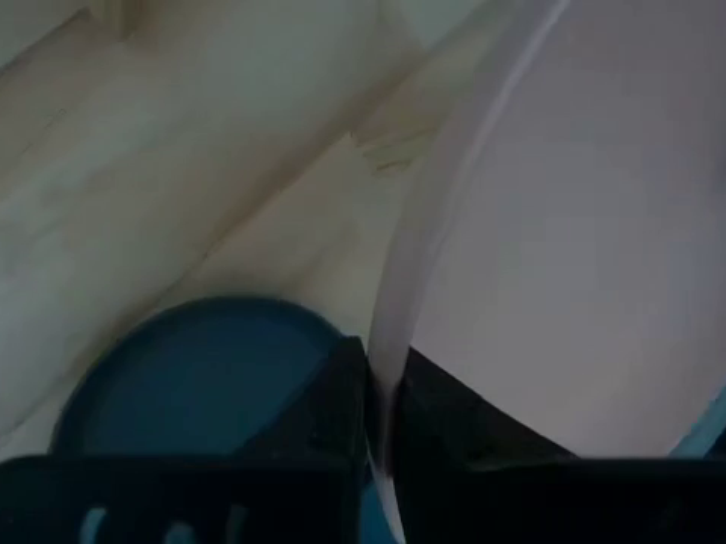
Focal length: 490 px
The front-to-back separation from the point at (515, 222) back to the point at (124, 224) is 5.7 inches.
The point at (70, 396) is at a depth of 10.0 inches.
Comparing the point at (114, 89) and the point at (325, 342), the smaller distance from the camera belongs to the point at (114, 89).
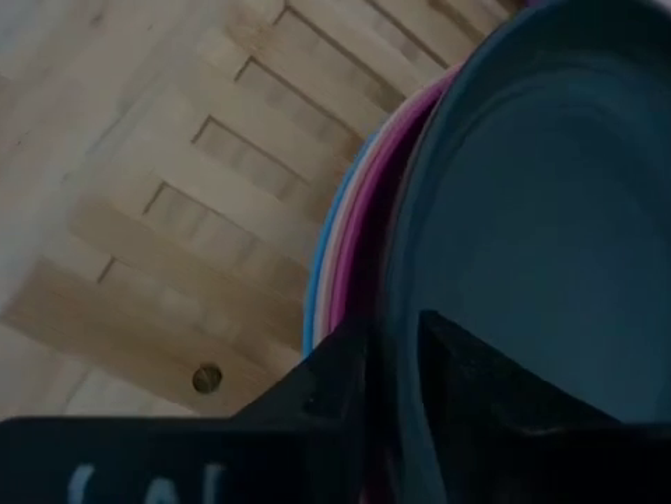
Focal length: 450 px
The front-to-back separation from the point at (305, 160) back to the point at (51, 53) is 4.6 inches.
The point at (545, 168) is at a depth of 5.9 inches.
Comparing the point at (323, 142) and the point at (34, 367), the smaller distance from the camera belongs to the point at (323, 142).
